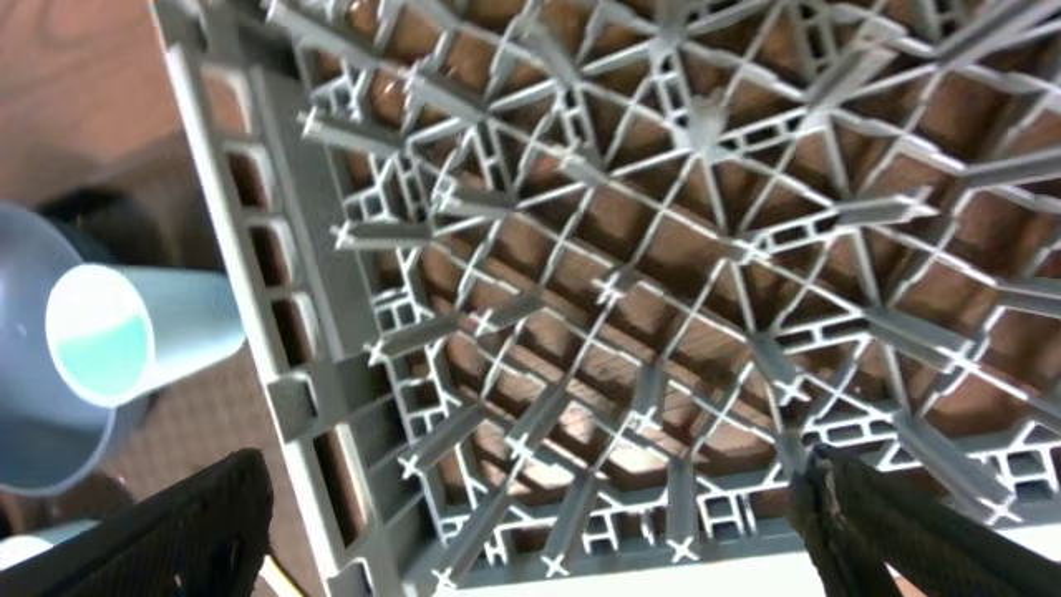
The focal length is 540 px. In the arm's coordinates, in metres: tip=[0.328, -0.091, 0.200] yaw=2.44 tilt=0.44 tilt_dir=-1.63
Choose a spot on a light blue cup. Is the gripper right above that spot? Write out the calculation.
Light blue cup: at (163, 339)
Where the gripper would land: (630, 330)
Offset right in the picture ~ -0.242 m
Offset up in the picture ~ -0.005 m
Picture right, in the arm's axes = (cos(yaw), sin(yaw)) = (cos(2.44), sin(2.44)) = (-0.764, 0.645)
Picture up, in the arm's axes = (-sin(yaw), cos(yaw)) = (-0.645, -0.764)
Move = offset right * picture right + offset up * picture up = -0.242 * (-0.764, 0.645) + (-0.005) * (-0.645, -0.764) = (0.188, -0.152) m
Target = tip + move = (0.328, -0.091) + (0.188, -0.152) = (0.516, -0.243) m
Length of the move = sqrt(0.188**2 + (-0.152)**2) = 0.242 m
Lined up (within 0.02 m)? 0.242 >= 0.02, so no
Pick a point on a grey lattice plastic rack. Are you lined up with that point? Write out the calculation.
Grey lattice plastic rack: at (458, 130)
Where the gripper would land: (630, 330)
Offset right in the picture ~ -0.096 m
Offset up in the picture ~ 0.110 m
Picture right, in the arm's axes = (cos(yaw), sin(yaw)) = (cos(2.44), sin(2.44)) = (-0.764, 0.645)
Picture up, in the arm's axes = (-sin(yaw), cos(yaw)) = (-0.645, -0.764)
Move = offset right * picture right + offset up * picture up = -0.096 * (-0.764, 0.645) + 0.110 * (-0.645, -0.764) = (0.002, -0.146) m
Target = tip + move = (0.328, -0.091) + (0.002, -0.146) = (0.330, -0.237) m
Length of the move = sqrt(0.002**2 + (-0.146)**2) = 0.146 m
Lined up (within 0.02 m)? 0.146 >= 0.02, so no
